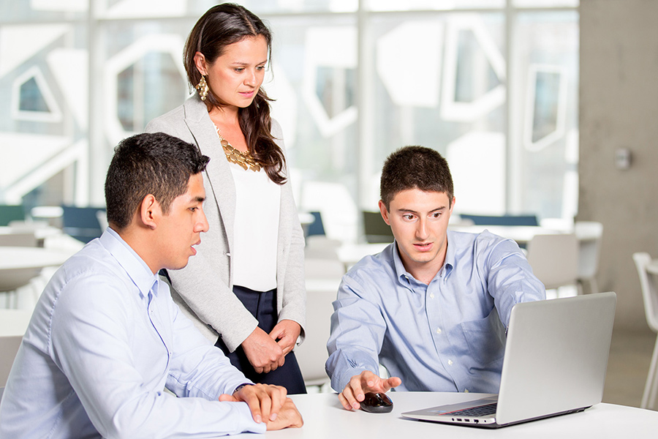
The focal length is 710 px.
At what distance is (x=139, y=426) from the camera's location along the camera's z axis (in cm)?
121

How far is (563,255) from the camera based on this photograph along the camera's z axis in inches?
182

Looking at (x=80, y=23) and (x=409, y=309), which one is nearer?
(x=409, y=309)

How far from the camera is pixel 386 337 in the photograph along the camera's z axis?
189cm

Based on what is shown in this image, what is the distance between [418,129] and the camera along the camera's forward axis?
8.45 m

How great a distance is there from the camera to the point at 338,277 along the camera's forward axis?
349 cm

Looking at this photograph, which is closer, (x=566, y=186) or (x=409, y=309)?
(x=409, y=309)

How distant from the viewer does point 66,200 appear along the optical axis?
29.9 ft

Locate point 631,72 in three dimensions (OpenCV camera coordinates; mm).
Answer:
(2565, -1244, 6000)

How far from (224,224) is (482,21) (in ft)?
23.3

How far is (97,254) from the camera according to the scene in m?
1.34

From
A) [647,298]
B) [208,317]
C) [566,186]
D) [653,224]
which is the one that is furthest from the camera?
[566,186]

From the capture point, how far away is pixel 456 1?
8242 mm

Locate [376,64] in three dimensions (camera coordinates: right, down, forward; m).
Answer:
(0.56, -1.86, 8.46)

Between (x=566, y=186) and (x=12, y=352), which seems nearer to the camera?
(x=12, y=352)

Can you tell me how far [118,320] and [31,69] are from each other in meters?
8.78

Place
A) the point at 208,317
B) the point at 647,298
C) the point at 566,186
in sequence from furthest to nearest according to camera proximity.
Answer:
the point at 566,186, the point at 647,298, the point at 208,317

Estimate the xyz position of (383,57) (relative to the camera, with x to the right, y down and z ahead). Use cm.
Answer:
(65, -193, 845)

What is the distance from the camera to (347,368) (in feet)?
5.33

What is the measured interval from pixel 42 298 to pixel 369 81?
7.46 metres

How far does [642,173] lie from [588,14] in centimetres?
146

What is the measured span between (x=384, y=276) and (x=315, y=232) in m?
5.17

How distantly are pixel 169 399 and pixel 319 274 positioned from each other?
228 cm
